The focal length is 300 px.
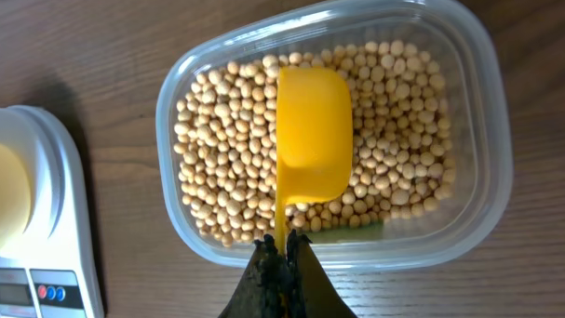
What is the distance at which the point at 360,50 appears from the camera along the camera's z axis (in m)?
0.153

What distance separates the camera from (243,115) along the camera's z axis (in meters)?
0.157

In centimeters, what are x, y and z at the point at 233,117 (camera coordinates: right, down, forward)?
(-2.7, -2.2, 16.2)

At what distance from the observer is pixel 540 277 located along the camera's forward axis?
0.169 metres

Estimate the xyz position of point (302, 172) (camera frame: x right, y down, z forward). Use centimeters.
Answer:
(0.7, 0.5, 10.8)

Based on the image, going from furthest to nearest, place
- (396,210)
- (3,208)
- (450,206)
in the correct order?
(3,208), (396,210), (450,206)

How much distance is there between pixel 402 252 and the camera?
5.05 inches

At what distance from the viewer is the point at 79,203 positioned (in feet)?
0.885

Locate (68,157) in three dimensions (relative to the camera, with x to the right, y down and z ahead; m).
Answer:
(-0.194, -0.001, 0.266)

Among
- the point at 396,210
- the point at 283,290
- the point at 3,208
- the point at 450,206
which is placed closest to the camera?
the point at 283,290

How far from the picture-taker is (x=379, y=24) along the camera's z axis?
137mm

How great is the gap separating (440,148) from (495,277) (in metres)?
0.091

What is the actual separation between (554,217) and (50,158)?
0.362 metres

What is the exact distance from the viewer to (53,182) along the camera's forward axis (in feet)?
0.838

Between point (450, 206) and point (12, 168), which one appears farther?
point (12, 168)

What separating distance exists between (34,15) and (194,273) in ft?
1.043

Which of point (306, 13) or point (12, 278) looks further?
point (12, 278)

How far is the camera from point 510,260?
173 millimetres

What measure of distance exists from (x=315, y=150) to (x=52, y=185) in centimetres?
25.8

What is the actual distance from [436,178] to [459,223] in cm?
3.4

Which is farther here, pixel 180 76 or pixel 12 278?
pixel 12 278

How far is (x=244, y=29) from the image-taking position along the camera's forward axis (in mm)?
145

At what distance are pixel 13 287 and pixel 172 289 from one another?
19.0cm
